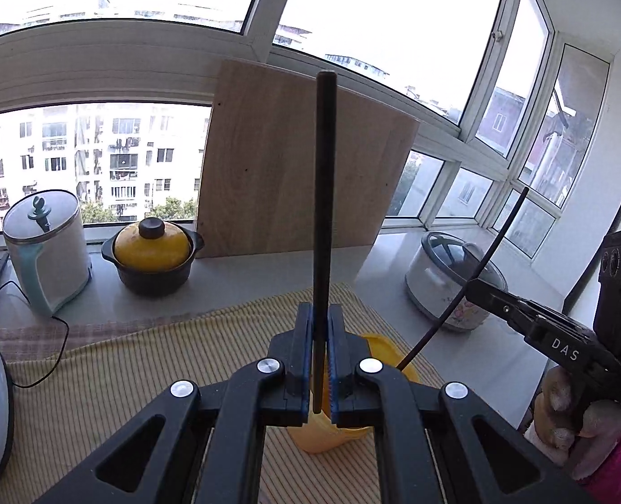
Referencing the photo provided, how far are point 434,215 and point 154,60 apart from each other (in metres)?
1.18

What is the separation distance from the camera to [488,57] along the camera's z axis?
74.9 centimetres

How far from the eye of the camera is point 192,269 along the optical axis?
21.47 inches

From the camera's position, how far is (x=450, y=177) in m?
1.05

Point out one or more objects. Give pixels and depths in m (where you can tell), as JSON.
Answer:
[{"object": "electric kettle", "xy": [47, 249]}, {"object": "yellow-lidded clay pot", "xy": [152, 249], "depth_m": 0.418}, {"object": "yellow holder", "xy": [338, 433], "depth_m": 0.226}, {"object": "yellow striped cloth", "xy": [158, 362], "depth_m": 0.350}, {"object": "wooden cutting board", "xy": [298, 159], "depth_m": 0.570}]

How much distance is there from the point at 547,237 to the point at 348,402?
185.0 cm

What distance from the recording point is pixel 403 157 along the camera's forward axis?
0.73 m

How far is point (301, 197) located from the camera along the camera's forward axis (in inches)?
25.03

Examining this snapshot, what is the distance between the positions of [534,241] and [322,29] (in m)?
1.70

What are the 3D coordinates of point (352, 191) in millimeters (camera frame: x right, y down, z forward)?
(109, -157, 706)

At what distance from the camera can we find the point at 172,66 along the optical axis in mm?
355

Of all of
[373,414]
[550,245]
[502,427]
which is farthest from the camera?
[550,245]

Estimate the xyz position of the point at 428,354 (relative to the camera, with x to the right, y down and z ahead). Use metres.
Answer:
(0.257, 0.227, 0.539)

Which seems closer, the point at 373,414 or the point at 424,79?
the point at 373,414

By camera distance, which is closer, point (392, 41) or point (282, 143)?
point (282, 143)

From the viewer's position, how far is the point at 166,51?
13.04 inches

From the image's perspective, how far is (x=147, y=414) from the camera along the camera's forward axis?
0.05m

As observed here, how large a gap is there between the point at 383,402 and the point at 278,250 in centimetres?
63.5
